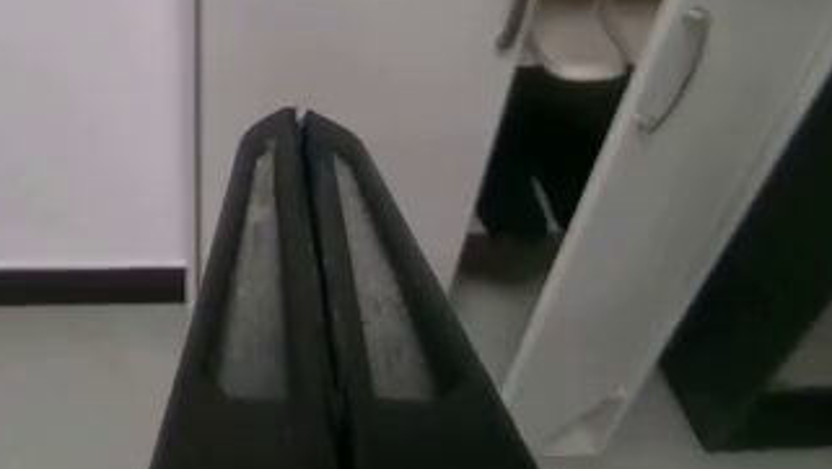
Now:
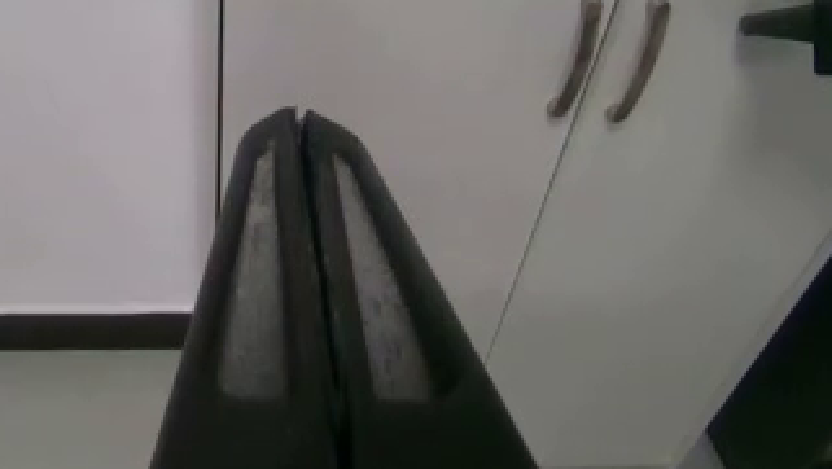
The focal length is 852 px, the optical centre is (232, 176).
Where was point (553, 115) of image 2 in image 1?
[500, 48]
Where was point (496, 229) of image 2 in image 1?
[454, 161]
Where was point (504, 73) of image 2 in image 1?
[455, 10]
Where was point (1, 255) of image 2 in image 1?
out of view
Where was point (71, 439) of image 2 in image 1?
[64, 386]
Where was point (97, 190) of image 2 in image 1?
[88, 146]
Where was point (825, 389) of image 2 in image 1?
[769, 325]
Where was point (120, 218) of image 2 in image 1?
[110, 174]
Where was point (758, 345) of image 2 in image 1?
[701, 277]
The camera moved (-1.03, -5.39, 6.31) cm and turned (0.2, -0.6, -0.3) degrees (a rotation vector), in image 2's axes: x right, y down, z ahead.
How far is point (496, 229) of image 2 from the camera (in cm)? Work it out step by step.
Match in image 1: (454, 161)
Lens distortion: small
With the camera's turn undone = (454, 161) rotated by (-0.2, 0.6, 0.3) degrees = (464, 165)
Parallax in y = 165 - 229 = -64 px
Pixels from centre = 165 - 176 = -11 px
Depth = (focal length · move down - pixels from centre · move ahead) / parallax = (852 · (-5.39) - (-11) · 6.31) / (-64) = (-4592.28 - (-69.41)) / (-64) = -4522.87 / (-64) = 70.7 cm
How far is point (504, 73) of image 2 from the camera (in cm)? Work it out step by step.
Match in image 1: (455, 10)
Lens distortion: small
With the camera's turn undone = (455, 10) rotated by (-0.2, 0.6, 0.3) degrees = (465, 14)
Parallax in y = 14 - 73 = -59 px
Pixels from centre = 14 - 176 = -162 px
Depth = (focal length · move down - pixels from centre · move ahead) / parallax = (852 · (-5.39) - (-162) · 6.31) / (-59) = (-4592.28 - (-1022.22)) / (-59) = -3570.06 / (-59) = 60.5 cm
